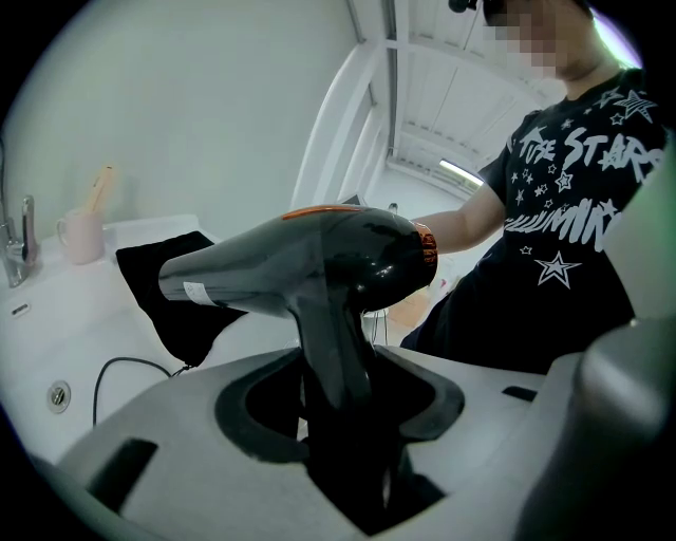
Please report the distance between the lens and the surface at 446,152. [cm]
208.0 centimeters or so.
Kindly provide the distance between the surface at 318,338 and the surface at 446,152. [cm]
roughly 344.2 centimeters
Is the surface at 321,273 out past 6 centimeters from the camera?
yes
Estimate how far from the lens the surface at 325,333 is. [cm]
8.3 centimeters, roughly.
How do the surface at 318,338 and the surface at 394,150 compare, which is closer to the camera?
Going with the surface at 318,338.
